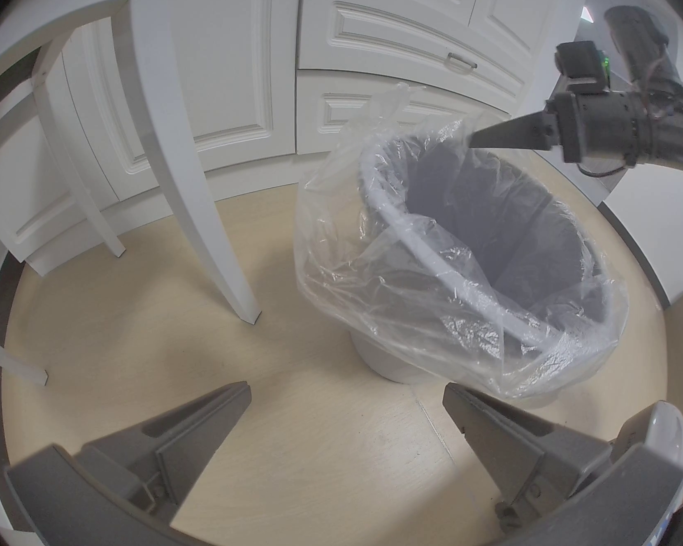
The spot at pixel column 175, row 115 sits 8.8 centimeters from the camera.
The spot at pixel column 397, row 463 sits 20.7 centimeters from the camera.
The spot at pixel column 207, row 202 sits 14.4 centimeters from the camera.
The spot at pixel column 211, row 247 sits 16.6 centimeters from the camera.
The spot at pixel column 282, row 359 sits 27.6 centimeters from the camera.
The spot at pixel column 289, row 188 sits 50.1 centimeters from the camera.
